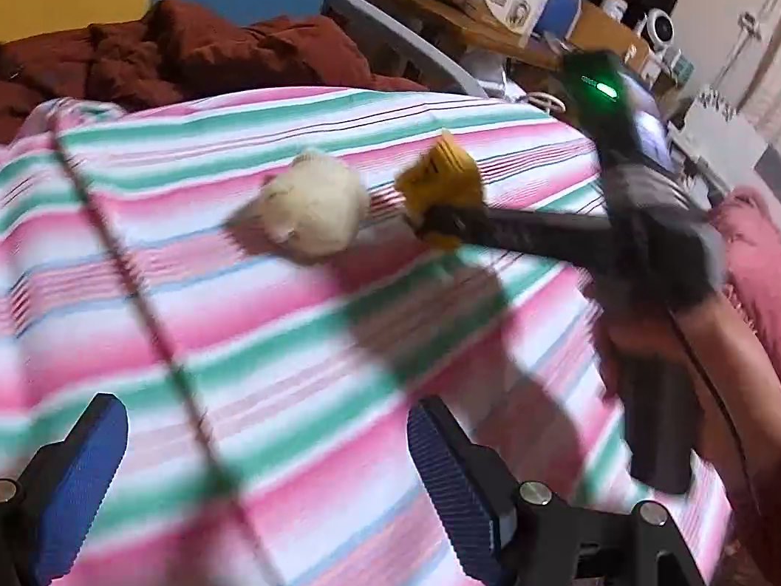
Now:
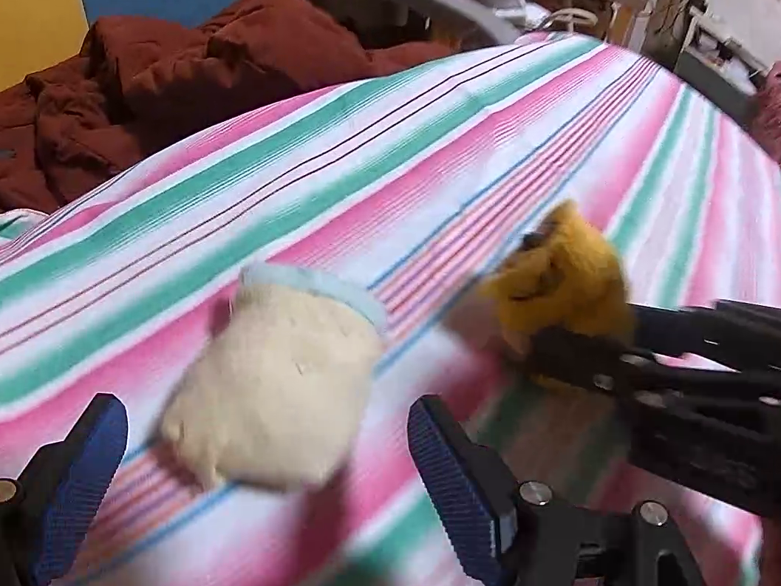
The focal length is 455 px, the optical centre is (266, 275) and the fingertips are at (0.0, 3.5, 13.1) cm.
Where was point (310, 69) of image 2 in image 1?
[335, 74]
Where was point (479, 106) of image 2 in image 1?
[438, 126]
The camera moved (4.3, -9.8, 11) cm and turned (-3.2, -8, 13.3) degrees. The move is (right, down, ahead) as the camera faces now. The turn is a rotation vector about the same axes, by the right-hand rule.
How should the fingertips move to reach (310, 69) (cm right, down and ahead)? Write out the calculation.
Same point in image 1: (335, 74)
Lens distortion: too large to triangulate
Depth ≈ 26.9 cm
Right of the camera ≈ 2.8 cm
Down from the camera ≈ -13.2 cm
From the fingertips = (right, down, depth) − fingertips = (2.8, -13.2, 26.9) − (0.0, 3.5, 13.1) = (2.8, -16.7, 13.8) cm
Is that point where the fingertips would close? no
